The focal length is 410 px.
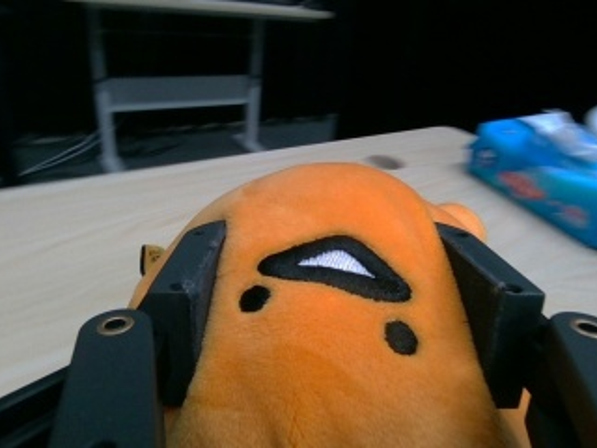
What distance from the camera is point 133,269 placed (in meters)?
0.306

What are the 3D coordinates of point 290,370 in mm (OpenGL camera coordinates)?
(-2, -26, -71)

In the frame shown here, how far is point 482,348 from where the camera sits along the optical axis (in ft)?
0.256

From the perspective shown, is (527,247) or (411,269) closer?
(411,269)

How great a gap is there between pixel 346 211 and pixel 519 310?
4.0 centimetres

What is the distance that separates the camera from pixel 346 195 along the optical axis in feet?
0.322

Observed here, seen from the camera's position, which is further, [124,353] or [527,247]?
[527,247]

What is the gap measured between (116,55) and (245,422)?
2140 mm

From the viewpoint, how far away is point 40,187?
38.9 centimetres

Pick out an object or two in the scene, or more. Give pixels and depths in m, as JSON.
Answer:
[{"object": "orange plush toy", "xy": [333, 318], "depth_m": 0.078}]

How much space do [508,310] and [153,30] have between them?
7.024 ft

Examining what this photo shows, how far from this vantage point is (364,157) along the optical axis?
1.826ft

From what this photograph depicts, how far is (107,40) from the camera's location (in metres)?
1.797

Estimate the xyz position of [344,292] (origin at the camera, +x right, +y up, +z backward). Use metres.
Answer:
(0.009, -0.014, -0.082)

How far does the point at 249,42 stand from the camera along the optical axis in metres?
1.944

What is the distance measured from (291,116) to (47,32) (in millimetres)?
1191

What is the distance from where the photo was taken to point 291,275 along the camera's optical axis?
85 mm

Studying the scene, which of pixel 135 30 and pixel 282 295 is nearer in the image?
pixel 282 295
